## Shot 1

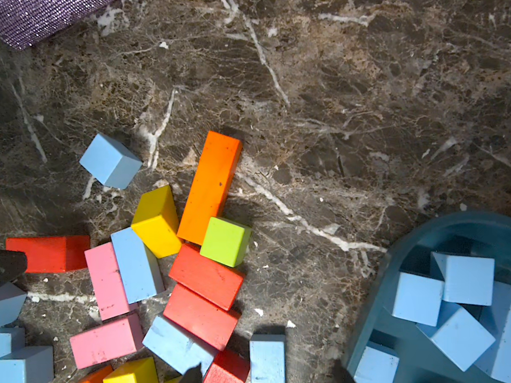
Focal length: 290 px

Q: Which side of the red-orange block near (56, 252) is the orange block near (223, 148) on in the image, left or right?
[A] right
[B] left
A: [A] right
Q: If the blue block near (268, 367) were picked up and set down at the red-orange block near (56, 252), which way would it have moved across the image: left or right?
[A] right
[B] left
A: [B] left
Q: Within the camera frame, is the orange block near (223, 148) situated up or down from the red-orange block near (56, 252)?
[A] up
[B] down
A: [A] up
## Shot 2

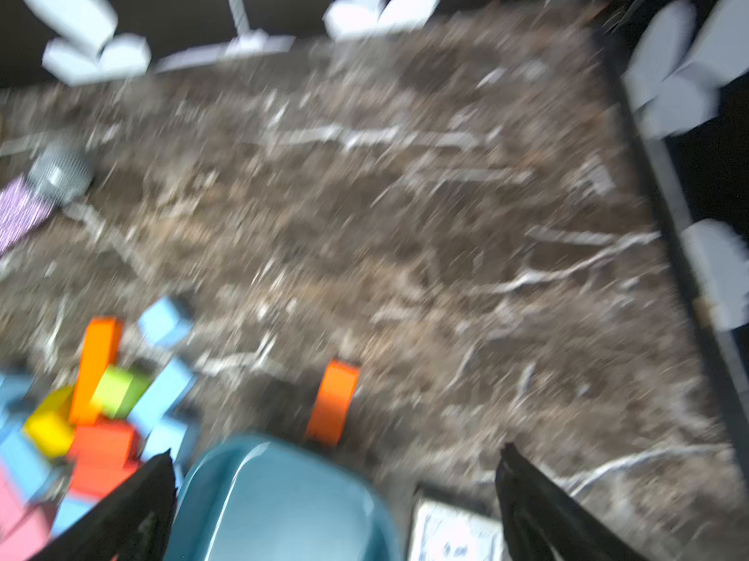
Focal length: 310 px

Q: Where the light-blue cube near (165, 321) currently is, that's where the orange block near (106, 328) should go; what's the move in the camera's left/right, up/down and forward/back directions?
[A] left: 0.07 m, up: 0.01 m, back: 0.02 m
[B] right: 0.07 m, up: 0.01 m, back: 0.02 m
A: [B] right: 0.07 m, up: 0.01 m, back: 0.02 m
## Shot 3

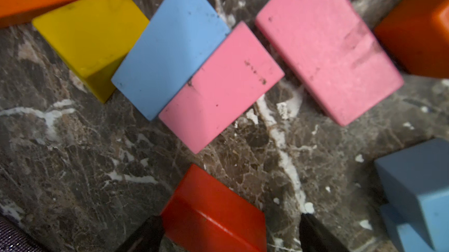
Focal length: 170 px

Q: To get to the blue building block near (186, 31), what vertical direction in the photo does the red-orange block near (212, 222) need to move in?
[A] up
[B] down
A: [A] up
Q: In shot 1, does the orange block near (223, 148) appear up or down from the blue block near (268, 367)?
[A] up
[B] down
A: [A] up
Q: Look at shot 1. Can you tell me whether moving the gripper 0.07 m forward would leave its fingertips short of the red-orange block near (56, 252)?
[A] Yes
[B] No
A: [A] Yes
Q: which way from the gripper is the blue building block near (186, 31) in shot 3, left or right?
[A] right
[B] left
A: [B] left
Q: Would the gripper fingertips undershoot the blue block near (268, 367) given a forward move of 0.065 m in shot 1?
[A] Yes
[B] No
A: [A] Yes
